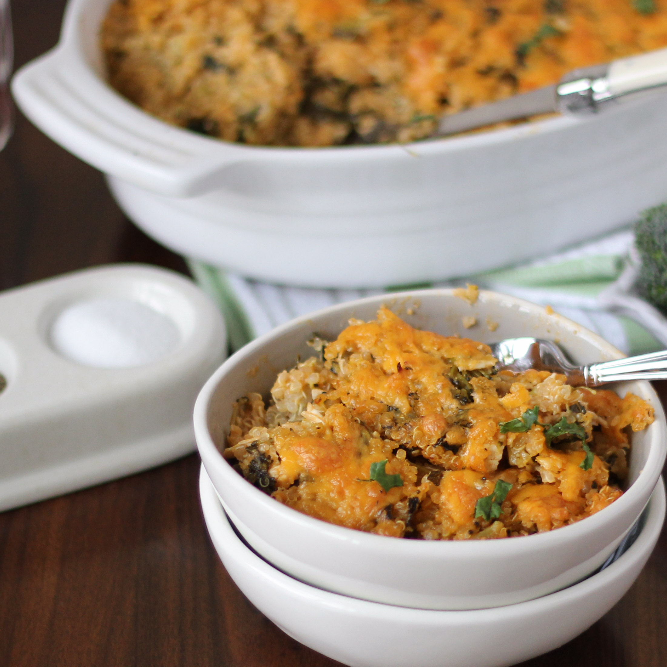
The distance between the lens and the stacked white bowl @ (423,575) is 486 mm.
